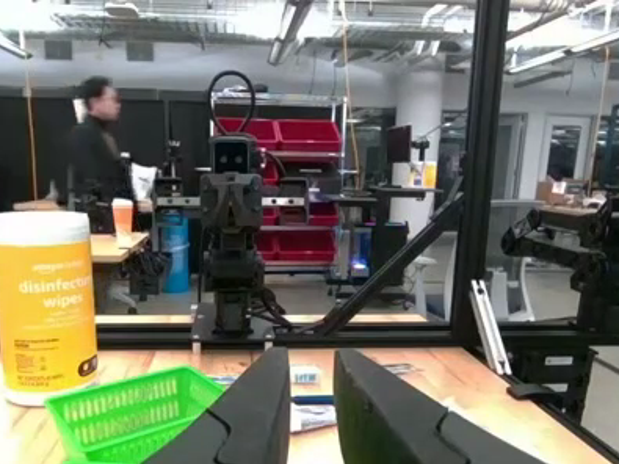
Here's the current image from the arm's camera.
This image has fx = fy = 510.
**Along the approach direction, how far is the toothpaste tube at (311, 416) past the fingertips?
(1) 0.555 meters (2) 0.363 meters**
(2) 0.363 meters

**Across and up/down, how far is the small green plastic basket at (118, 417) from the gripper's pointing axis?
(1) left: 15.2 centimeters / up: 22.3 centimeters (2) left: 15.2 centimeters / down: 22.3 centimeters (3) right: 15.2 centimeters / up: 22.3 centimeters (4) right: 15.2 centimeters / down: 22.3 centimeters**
(2) left: 15.2 centimeters / down: 22.3 centimeters

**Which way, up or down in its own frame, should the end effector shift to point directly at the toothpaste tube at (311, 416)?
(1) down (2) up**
(1) down

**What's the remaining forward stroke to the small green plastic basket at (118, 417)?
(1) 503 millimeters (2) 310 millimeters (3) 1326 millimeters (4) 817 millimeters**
(2) 310 millimeters

